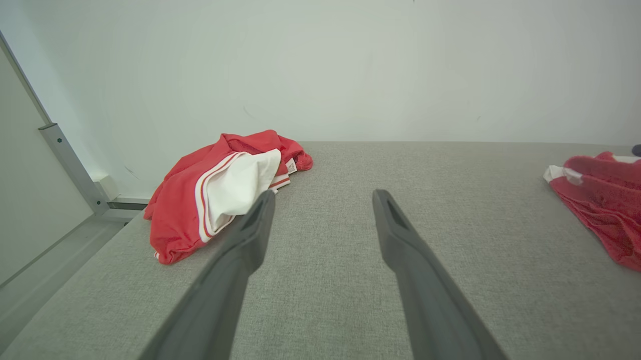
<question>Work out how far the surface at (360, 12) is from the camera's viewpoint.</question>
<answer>About 50.4 cm from the camera.</answer>
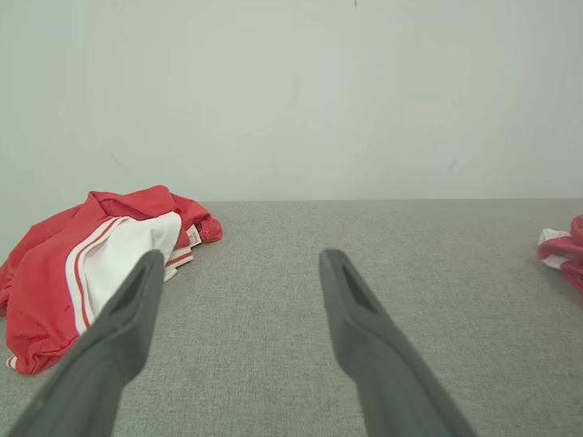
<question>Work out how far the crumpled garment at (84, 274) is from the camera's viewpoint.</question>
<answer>About 27.4 cm from the camera.</answer>
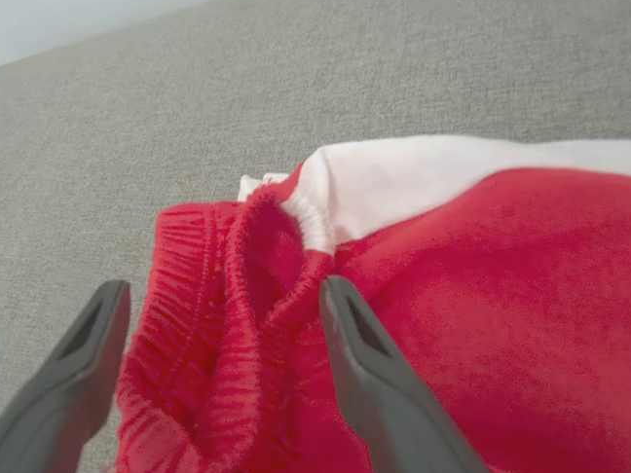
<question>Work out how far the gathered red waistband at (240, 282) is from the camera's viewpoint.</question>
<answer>About 14.5 cm from the camera.</answer>
